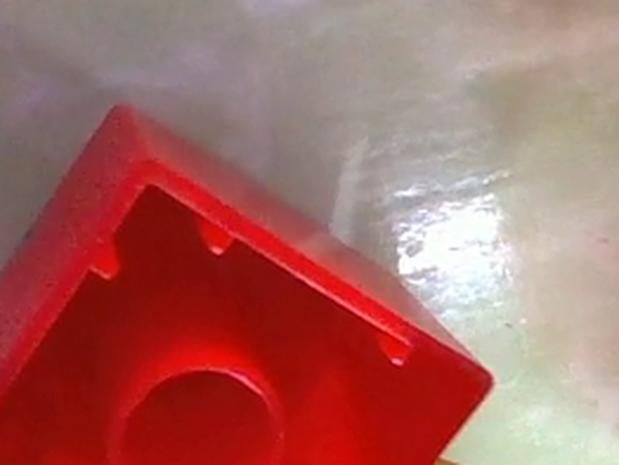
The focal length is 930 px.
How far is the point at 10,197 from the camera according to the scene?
0.080 meters

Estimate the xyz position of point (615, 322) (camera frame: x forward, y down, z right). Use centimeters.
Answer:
(10.3, 0.9, 3.1)

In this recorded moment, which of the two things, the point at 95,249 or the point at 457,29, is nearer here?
the point at 95,249

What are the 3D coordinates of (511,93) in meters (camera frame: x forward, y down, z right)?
(0.091, -0.013, 0.019)

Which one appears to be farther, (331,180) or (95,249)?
(331,180)

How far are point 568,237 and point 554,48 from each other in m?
0.019

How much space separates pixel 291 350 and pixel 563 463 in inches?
1.78

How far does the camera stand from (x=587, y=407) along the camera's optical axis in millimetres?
106

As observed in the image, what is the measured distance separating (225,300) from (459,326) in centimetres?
3.3

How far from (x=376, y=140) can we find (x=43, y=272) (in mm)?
36

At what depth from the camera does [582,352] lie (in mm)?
103

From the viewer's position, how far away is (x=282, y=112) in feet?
0.279

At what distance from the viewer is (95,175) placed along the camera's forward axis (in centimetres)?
7.0

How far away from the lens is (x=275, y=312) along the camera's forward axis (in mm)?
76

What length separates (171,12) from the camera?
0.079 m

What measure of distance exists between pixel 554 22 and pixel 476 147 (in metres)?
0.014

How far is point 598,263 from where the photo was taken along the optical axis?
100 mm

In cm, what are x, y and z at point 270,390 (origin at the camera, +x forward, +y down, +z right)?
(6.8, 1.1, -0.3)

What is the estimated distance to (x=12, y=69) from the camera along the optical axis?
0.077 metres
